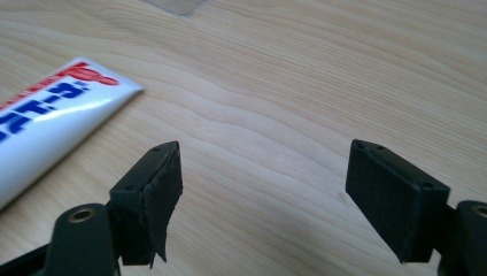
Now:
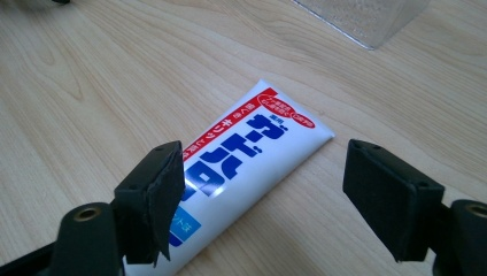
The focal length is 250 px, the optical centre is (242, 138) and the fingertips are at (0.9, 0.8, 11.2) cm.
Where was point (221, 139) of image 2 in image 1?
[16, 106]
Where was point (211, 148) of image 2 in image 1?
[3, 114]
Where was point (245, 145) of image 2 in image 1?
[38, 106]
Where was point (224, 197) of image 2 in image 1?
[12, 150]
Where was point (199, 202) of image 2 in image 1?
out of view
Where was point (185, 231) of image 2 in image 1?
out of view
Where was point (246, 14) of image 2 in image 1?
[78, 9]
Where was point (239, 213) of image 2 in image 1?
[41, 166]
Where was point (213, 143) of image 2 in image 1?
[6, 110]
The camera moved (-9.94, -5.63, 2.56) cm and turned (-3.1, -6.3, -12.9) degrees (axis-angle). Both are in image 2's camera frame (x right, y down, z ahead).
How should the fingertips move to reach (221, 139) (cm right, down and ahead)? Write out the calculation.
Same point in image 1: (16, 106)
Lens distortion: small
Without the rotation = (16, 106) rotated by (3.1, 6.3, 12.9) degrees = (72, 52)
Disparity in x = 72 - 221 = -149 px
Pixels from centre = 72 - 242 = -170 px
Depth = (focal length · move right - pixels from centre · move ahead) / disparity = (250 · (-9.94) - (-170) · 2.56) / (-149) = (-2485 - (-435.2)) / (-149) = -2049.8 / (-149) = 13.8 cm
Right of the camera = (x - centre x) · depth / focal length = (221 - 242) · 13.8 / 250 = -1.2 cm
Down from the camera = (y - centre y) · depth / focal length = (139 - 138) · 13.8 / 250 = 0.1 cm
From the fingertips = (right, down, depth) - fingertips = (-1.2, 0.1, 13.8) - (0.9, 0.8, 11.2) = (-2.1, -0.7, 2.6) cm
Between the fingers? no
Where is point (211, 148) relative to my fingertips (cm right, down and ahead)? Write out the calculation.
Same point in image 1: (3, 114)
Lens distortion: small
Without the rotation = (3, 114) rotated by (3.1, 6.3, 12.9) degrees = (60, 57)
Disparity in x = 60 - 211 = -151 px
Pixels from centre = 60 - 242 = -182 px
Depth = (focal length · move right - pixels from centre · move ahead) / disparity = (250 · (-9.94) - (-182) · 2.56) / (-151) = (-2485 - (-465.92)) / (-151) = -2019.08 / (-151) = 13.4 cm
Right of the camera = (x - centre x) · depth / focal length = (211 - 242) · 13.4 / 250 = -1.7 cm
Down from the camera = (y - centre y) · depth / focal length = (148 - 138) · 13.4 / 250 = 0.5 cm
From the fingertips = (right, down, depth) - fingertips = (-1.7, 0.5, 13.4) - (0.9, 0.8, 11.2) = (-2.6, -0.3, 2.2) cm
Between the fingers? no
